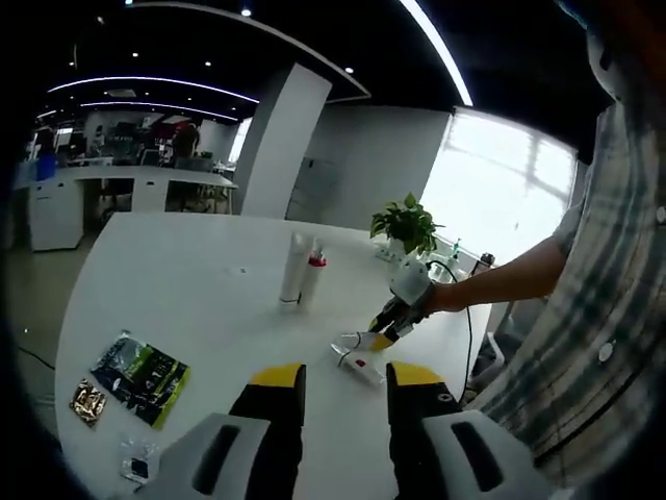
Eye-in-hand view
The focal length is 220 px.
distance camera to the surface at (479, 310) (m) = 0.915
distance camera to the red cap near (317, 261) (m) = 0.456
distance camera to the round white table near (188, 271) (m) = 0.451
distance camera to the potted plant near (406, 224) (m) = 1.085
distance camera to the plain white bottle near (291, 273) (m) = 0.427
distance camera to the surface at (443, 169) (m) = 2.312
